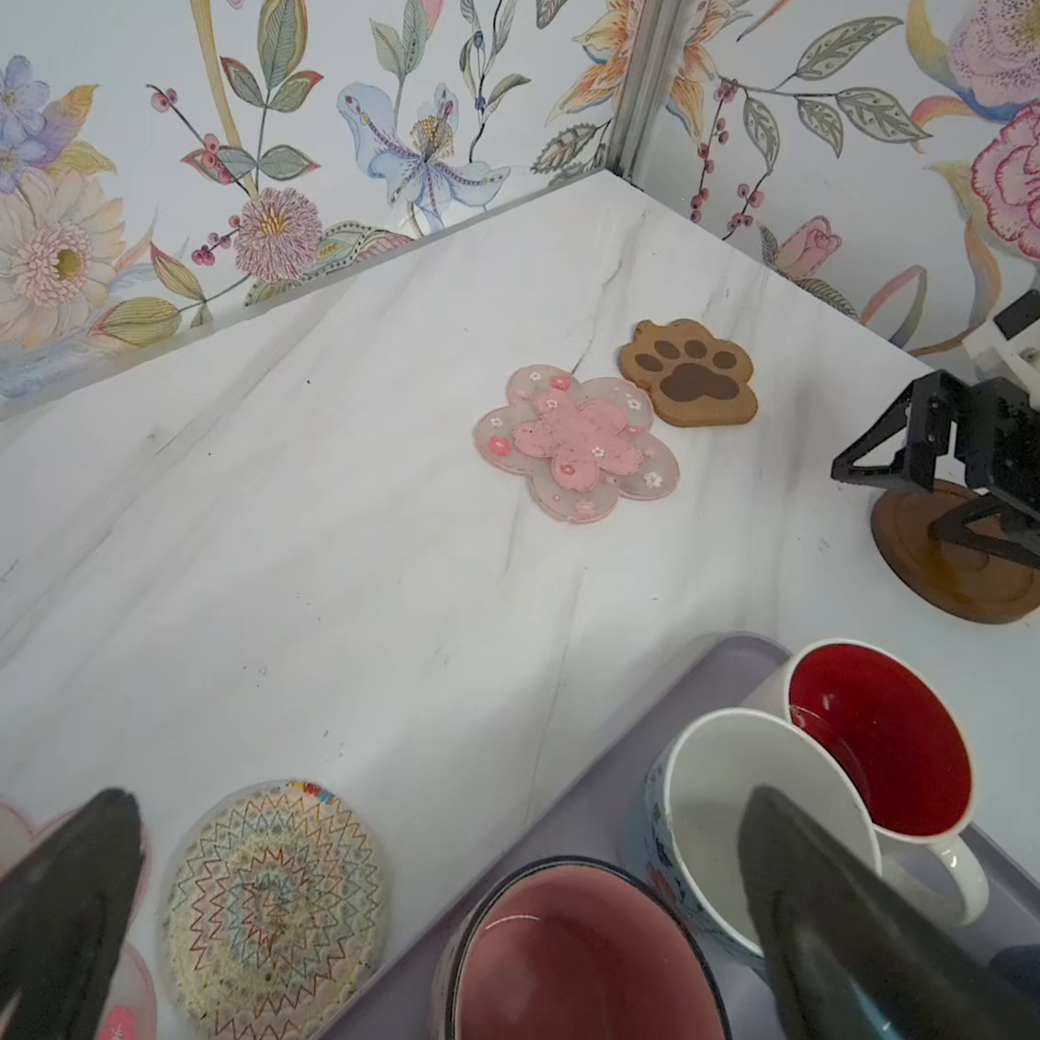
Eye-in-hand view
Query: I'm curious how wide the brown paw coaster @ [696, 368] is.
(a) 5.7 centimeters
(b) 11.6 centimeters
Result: (b)
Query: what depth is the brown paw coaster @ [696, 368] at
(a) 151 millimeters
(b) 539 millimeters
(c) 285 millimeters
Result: (b)
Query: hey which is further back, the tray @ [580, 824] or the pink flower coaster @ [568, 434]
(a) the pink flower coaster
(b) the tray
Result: (a)
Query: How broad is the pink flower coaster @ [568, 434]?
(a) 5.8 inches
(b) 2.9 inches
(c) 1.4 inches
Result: (a)
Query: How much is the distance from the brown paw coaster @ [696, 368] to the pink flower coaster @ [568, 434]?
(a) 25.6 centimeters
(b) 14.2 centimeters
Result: (b)
